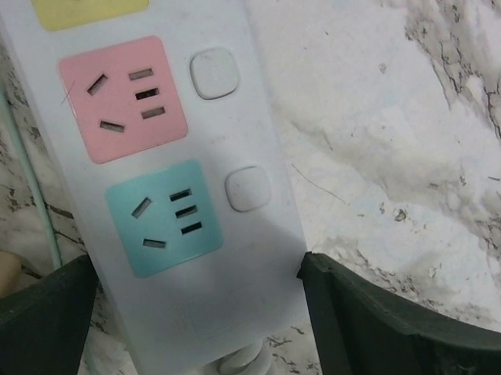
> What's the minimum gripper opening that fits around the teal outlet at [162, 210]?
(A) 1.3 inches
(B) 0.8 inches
(A)
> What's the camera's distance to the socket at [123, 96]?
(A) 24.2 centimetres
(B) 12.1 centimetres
(B)
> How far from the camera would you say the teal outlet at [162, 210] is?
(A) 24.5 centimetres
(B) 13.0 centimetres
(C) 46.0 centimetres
(B)
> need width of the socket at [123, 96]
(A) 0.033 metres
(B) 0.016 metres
(A)
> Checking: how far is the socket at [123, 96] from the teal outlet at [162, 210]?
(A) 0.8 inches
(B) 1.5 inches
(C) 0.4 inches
(B)
